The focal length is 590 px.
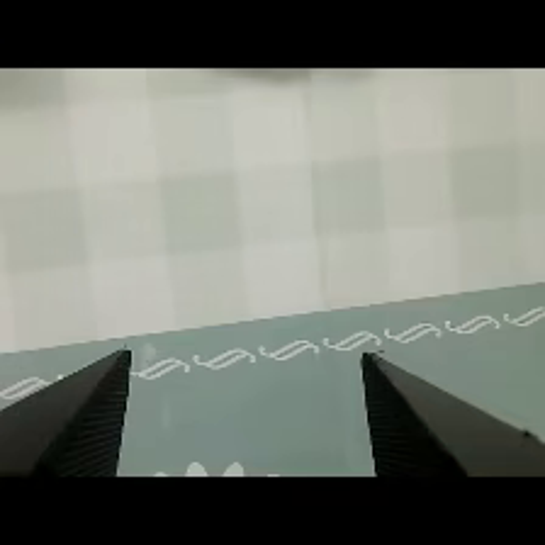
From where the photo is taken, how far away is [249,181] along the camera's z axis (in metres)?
0.30

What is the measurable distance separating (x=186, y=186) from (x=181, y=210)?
13 millimetres

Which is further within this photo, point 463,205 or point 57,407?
point 463,205

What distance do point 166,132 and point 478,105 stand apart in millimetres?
166

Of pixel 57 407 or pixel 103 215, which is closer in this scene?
pixel 57 407

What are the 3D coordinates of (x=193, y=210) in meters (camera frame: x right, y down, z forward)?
(-0.031, -0.036, 0.297)

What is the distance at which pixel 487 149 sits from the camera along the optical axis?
316mm

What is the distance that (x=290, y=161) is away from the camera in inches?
11.89

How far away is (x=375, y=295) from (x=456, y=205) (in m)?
0.07

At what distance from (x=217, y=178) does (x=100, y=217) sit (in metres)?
0.06

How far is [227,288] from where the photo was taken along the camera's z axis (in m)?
0.30

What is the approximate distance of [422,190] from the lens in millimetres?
313

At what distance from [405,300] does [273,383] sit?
0.275 feet

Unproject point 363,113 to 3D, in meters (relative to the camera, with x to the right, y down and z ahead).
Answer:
(0.057, -0.088, 0.305)

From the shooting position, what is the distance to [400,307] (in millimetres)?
316

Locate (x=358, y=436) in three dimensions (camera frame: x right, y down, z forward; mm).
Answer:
(57, 84, 317)

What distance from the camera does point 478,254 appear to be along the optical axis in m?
0.32

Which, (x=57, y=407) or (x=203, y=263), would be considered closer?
(x=57, y=407)

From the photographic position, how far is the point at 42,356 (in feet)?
0.96

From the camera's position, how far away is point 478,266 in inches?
12.60

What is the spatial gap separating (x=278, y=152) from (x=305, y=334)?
9.6cm
